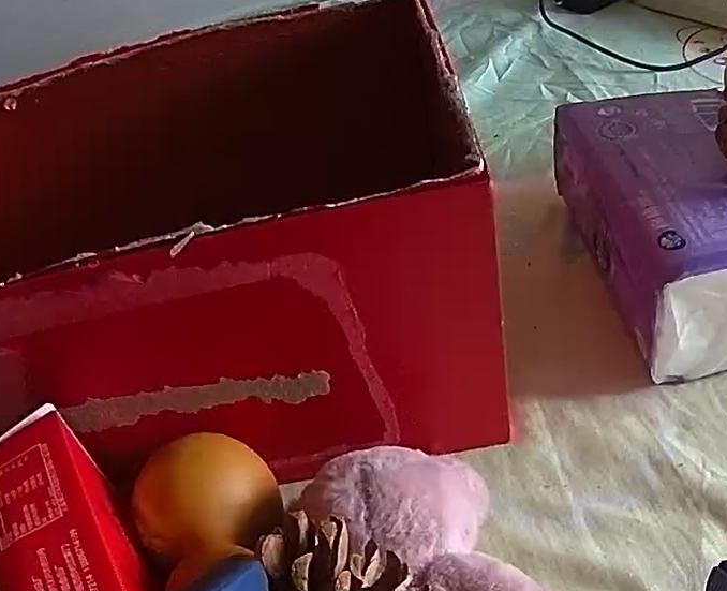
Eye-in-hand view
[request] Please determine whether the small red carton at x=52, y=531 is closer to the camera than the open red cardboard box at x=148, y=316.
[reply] yes
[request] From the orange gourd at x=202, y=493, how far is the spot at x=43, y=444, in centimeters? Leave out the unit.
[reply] 6.0
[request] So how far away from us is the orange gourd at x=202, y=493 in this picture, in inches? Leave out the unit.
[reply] 10.7
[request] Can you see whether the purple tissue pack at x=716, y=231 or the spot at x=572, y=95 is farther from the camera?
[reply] spot at x=572, y=95
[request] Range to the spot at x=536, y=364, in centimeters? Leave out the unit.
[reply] 35.9
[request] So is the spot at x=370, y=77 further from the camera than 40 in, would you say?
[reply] no
